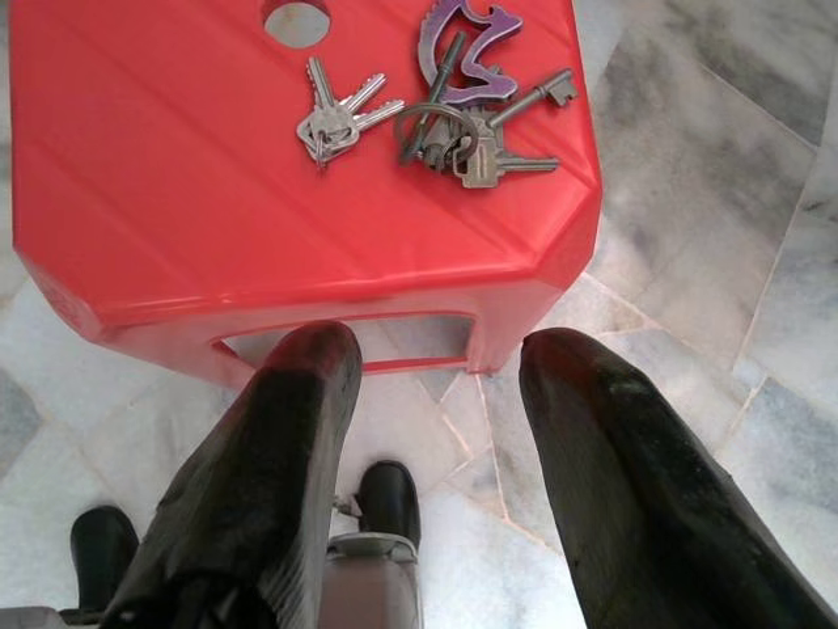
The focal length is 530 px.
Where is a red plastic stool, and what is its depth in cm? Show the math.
Location: (169, 169)
Edges: (15, 192), (600, 192)
Size in pixels = 600 - 15 = 585 px
Actual size ~ 25.8 cm
Depth = focal length * actual size / size in pixels = 530 * 25.8 / 585 = 23.4 cm
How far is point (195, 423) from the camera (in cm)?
63.5
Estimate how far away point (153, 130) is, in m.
0.231
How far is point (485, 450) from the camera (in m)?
0.641
